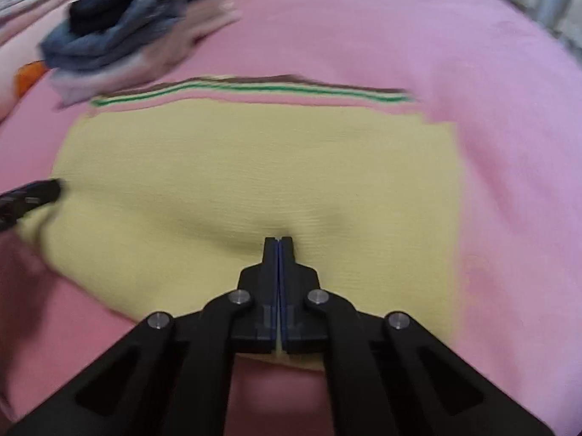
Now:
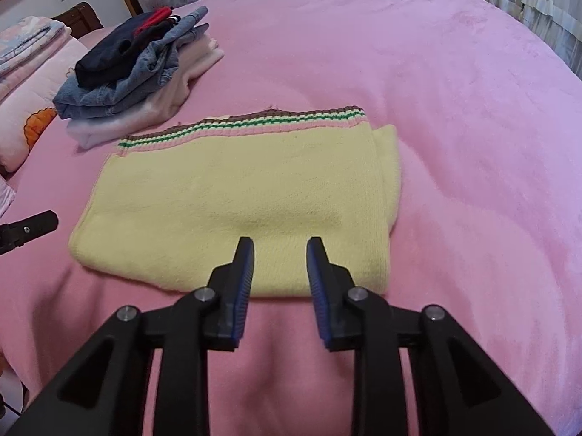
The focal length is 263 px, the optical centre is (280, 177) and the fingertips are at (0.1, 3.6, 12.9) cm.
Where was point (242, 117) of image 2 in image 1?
[250, 80]
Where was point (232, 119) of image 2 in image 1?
[236, 80]
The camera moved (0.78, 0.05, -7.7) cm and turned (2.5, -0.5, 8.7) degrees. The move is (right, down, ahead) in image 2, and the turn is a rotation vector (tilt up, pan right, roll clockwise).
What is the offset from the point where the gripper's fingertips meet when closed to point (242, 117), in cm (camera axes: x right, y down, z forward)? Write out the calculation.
Match in image 1: (250, 80)
Lens distortion: too large to triangulate
Depth ≈ 28.7 cm
Right of the camera = (x - centre x) × depth / focal length = (242 - 280) × 28.7 / 263 = -4.1 cm
Down from the camera = (y - centre y) × depth / focal length = (117 - 177) × 28.7 / 263 = -6.5 cm
Offset = (right, down, depth) - fingertips = (-4.1, -6.5, 28.7) - (0.1, 3.6, 12.9) = (-4.2, -10.1, 15.8) cm
Between the fingers? no
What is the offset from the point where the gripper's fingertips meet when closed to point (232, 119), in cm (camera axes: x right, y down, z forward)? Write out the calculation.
Match in image 1: (236, 80)
Lens distortion: too large to triangulate
Depth ≈ 29.0 cm
Right of the camera ≈ -5.4 cm
Down from the camera ≈ -6.6 cm
Offset = (right, down, depth) - fingertips = (-5.4, -6.6, 29.0) - (0.1, 3.6, 12.9) = (-5.5, -10.2, 16.1) cm
Between the fingers? no
